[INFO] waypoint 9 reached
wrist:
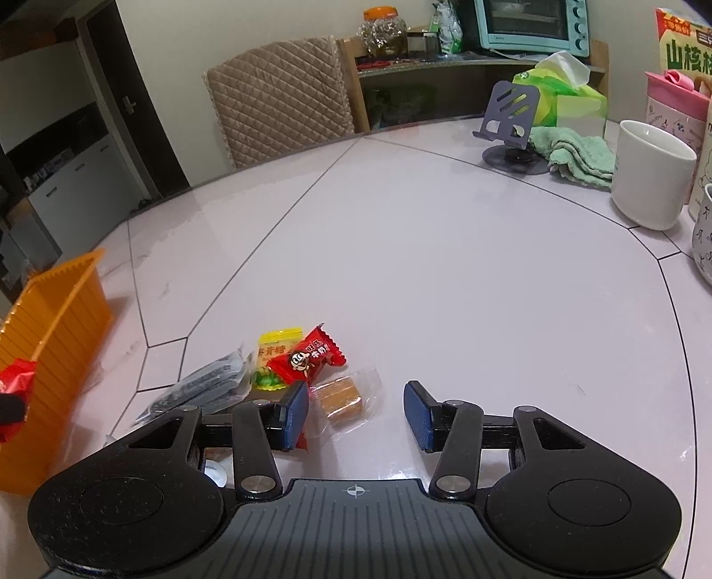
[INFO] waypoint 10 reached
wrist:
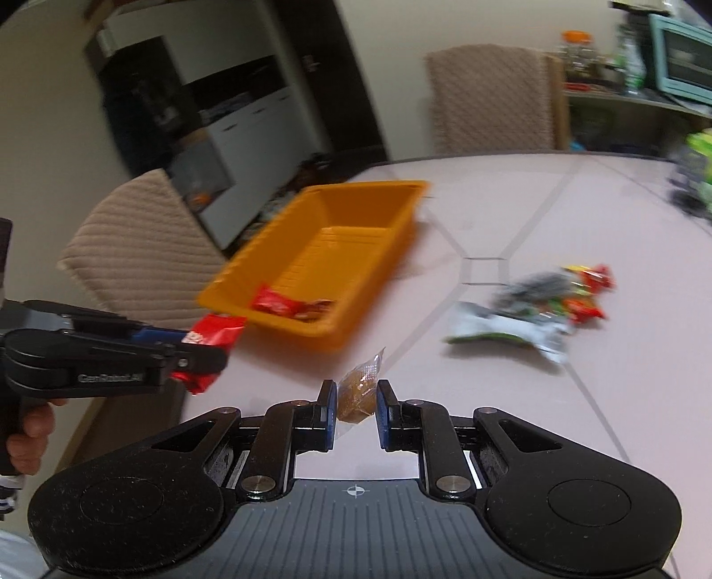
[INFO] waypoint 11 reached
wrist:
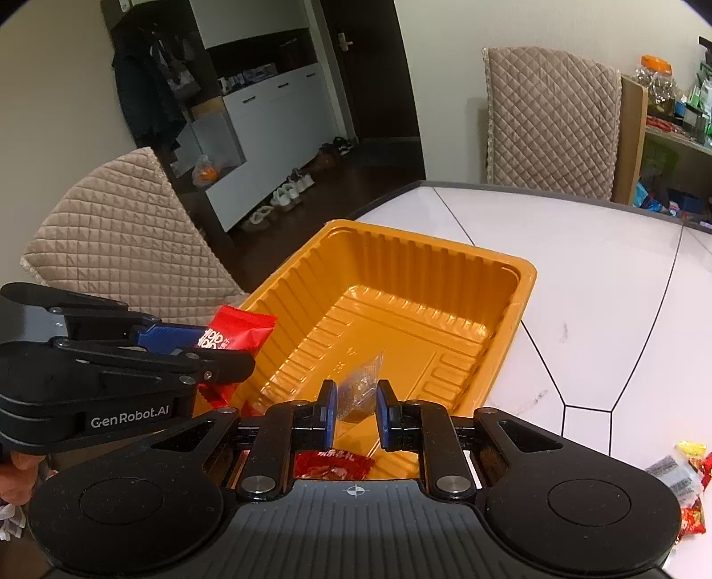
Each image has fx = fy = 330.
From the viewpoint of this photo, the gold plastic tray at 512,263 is 9.7 inches away.
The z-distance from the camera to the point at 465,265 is 10.8 inches.
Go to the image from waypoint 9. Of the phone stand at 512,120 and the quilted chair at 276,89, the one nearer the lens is the phone stand.
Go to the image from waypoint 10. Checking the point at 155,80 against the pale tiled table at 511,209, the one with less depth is the pale tiled table at 511,209.
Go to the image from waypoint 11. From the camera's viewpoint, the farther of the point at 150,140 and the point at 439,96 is the point at 150,140.
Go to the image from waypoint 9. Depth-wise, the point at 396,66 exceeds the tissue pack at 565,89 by 16.1 inches.
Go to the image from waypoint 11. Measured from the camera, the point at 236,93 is 67.9 inches away.
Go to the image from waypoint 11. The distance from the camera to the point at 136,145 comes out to 59.9 inches.
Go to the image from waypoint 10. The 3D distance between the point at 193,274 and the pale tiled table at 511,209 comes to 36.4 inches.
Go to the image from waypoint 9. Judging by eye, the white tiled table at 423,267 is 9.5 inches from the camera.
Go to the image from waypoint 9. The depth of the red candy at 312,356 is 7.3 inches.
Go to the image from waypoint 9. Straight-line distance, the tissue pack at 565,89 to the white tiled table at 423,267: 13.5 inches.
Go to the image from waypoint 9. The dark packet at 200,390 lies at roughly 6.6 inches from the camera.
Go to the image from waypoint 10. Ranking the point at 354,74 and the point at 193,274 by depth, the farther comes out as the point at 354,74.
